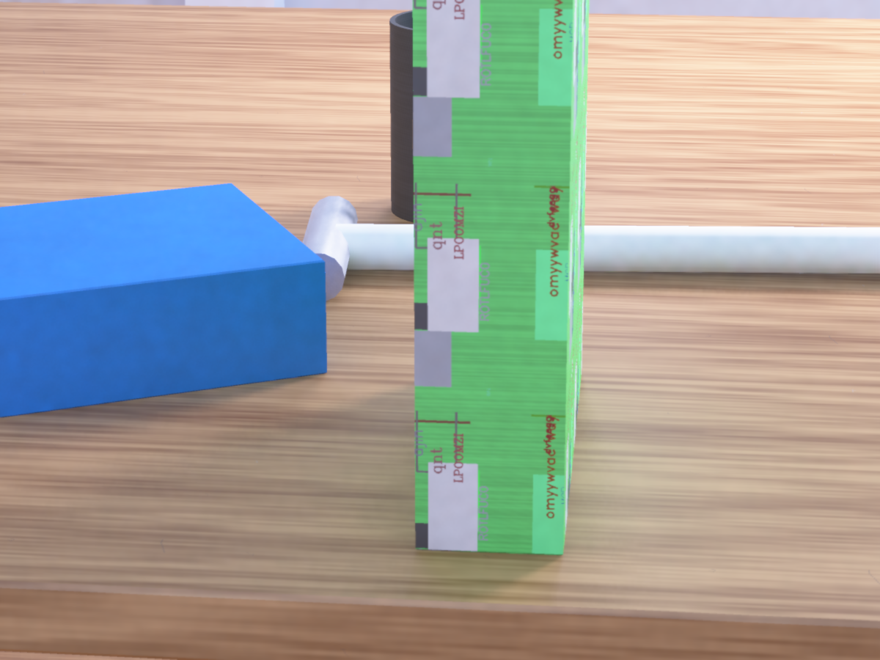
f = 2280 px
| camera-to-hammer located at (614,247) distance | 1223 mm. |
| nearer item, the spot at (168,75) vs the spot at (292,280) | The spot at (292,280). |
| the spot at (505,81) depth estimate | 833 mm. |
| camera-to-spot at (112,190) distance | 1399 mm. |
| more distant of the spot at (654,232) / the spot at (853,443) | The spot at (654,232). |
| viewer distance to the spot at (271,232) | 1114 mm. |
